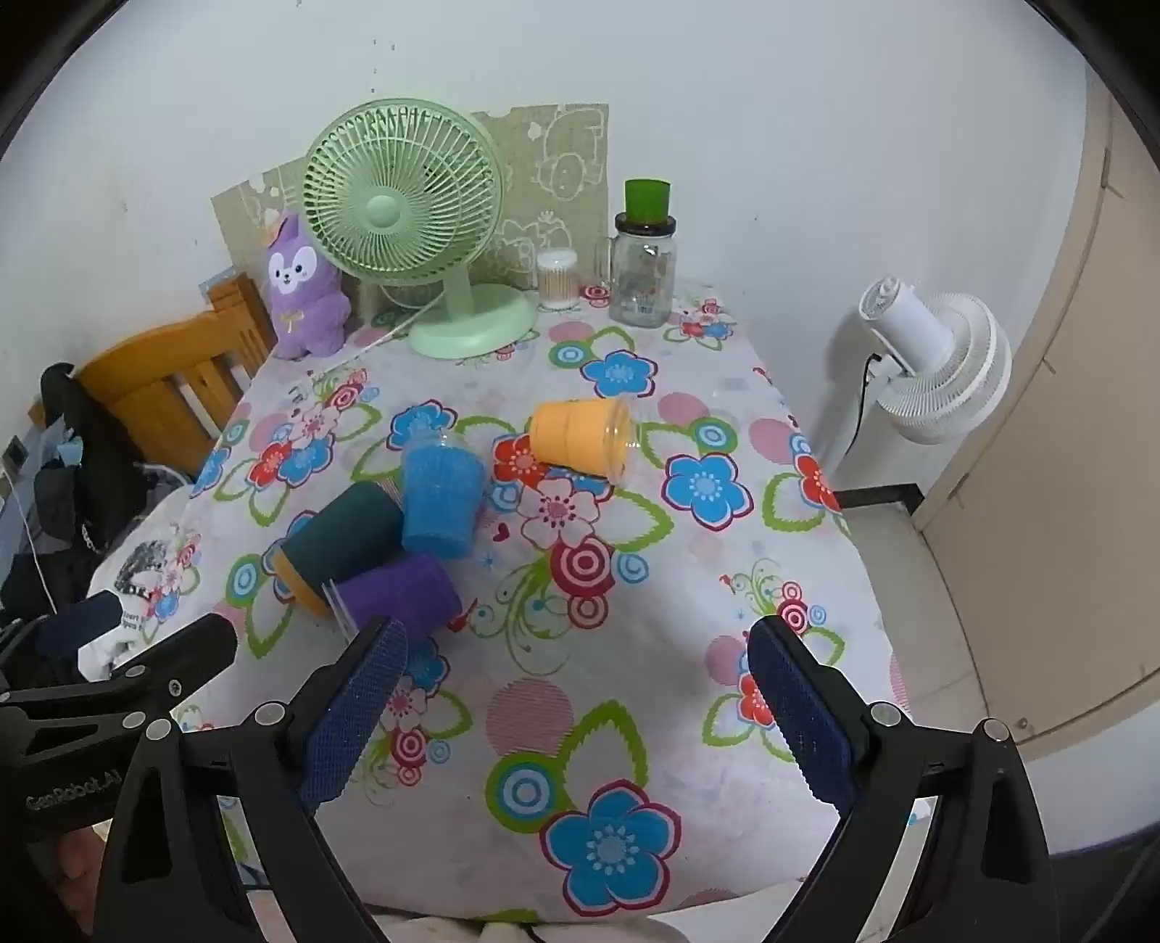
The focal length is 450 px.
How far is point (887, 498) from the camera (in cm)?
121.1
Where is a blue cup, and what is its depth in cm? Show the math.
Position in the image: (444, 476)
Endpoints: (402, 494), (482, 495)
Size in pixels = √((482 - 402)² + (495 - 494)²) = 80 px
Physical size ≈ 6.2 cm
Depth = focal length · physical size / size in pixels = 450 · 6.2 / 80 = 34.9 cm
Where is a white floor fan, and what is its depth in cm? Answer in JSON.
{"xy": [940, 378], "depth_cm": 50.9}
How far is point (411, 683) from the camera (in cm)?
28.3
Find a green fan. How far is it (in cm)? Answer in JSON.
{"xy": [404, 178], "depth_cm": 30.3}
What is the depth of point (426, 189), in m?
0.315
